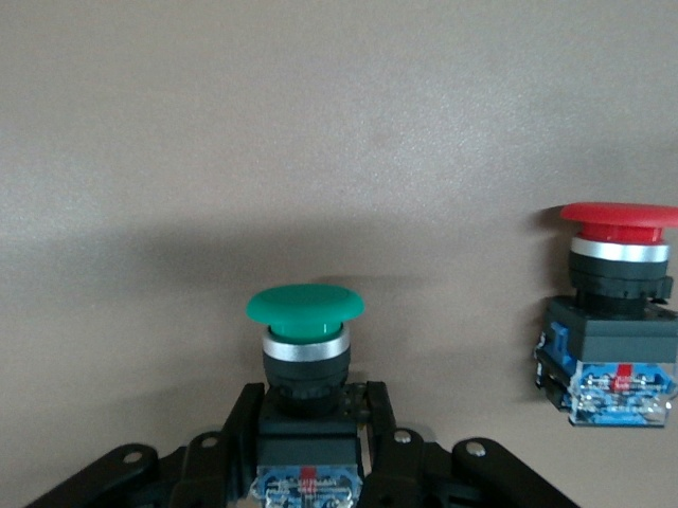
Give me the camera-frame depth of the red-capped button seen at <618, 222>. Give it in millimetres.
130
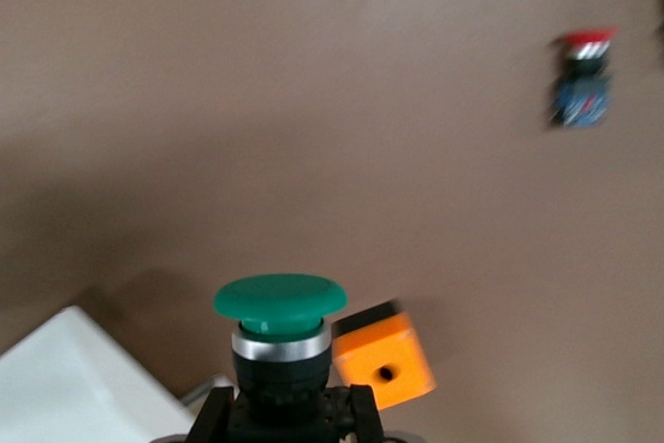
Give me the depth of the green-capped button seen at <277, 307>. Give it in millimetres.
122
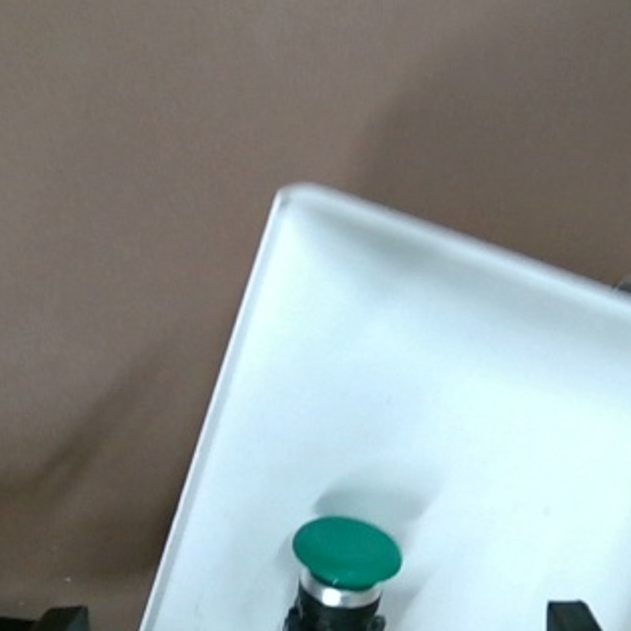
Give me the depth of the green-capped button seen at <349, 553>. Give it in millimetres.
268
